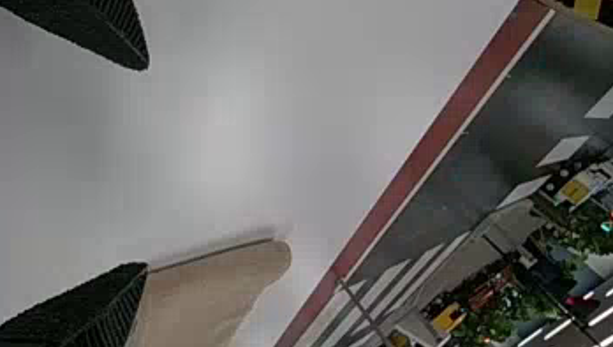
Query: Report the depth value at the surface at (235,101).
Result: 28.6 centimetres
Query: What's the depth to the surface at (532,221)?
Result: 829.1 centimetres
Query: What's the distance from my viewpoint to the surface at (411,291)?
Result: 647.8 centimetres
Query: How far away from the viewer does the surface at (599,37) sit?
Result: 336.4 centimetres
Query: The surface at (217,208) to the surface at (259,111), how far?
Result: 11.2 centimetres
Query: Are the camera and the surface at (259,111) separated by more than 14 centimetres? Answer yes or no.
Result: yes
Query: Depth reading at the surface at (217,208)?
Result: 36.6 centimetres
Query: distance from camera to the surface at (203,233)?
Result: 38.2 centimetres
